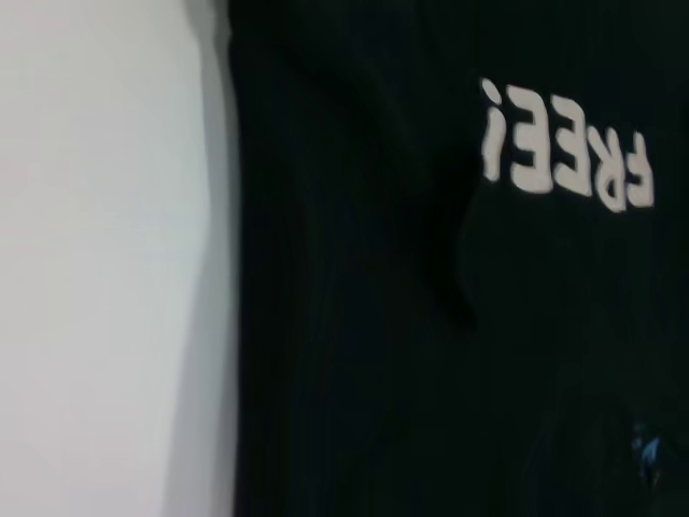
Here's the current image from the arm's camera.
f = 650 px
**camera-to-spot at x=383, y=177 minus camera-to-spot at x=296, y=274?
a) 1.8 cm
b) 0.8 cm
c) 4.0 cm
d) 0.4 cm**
c) 4.0 cm

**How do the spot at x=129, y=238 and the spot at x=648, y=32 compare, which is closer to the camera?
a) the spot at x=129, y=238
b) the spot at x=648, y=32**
a) the spot at x=129, y=238

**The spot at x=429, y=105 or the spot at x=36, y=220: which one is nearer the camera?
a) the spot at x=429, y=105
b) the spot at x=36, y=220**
b) the spot at x=36, y=220

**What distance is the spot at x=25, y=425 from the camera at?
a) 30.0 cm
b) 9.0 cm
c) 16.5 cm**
c) 16.5 cm

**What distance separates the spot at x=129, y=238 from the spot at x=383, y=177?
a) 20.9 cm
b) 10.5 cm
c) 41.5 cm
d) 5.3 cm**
b) 10.5 cm

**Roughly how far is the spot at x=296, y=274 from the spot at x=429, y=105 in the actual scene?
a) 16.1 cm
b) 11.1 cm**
b) 11.1 cm

